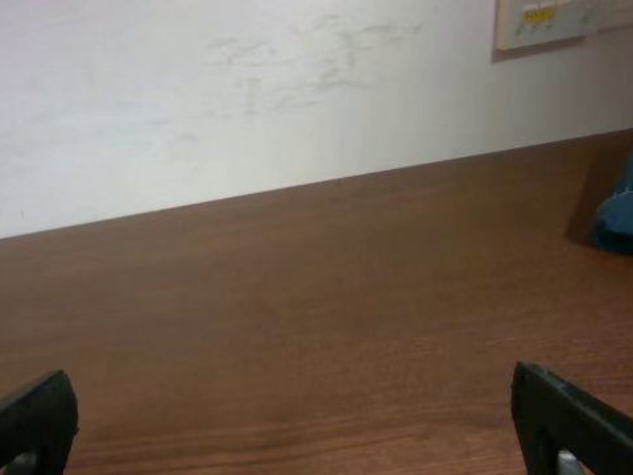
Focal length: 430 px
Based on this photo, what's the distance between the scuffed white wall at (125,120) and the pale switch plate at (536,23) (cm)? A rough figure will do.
54 centimeters.
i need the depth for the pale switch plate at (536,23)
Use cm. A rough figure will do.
57 centimeters.
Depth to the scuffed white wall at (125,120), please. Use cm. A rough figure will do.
54 centimeters.
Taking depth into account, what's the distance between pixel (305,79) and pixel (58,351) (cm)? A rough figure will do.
42 centimeters.
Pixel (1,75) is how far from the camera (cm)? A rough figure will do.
49 centimeters.
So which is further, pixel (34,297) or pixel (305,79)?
Pixel (305,79).
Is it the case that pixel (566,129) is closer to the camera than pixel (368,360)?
No.
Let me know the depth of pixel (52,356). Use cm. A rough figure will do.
36 centimeters.
